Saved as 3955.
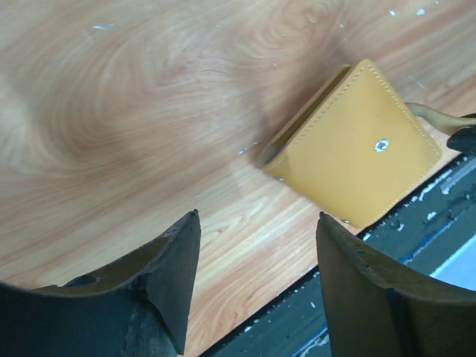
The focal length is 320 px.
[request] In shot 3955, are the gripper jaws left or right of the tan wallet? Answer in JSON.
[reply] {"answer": "left"}
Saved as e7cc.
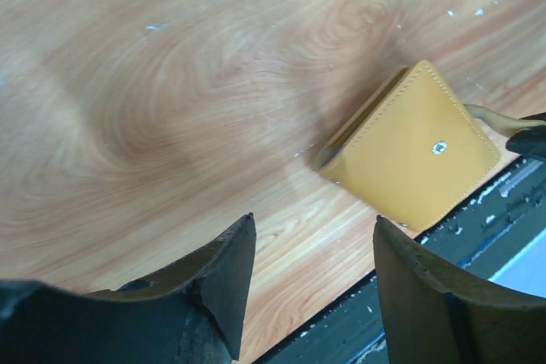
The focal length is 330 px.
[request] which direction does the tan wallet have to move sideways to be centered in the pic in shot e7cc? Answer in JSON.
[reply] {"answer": "left"}
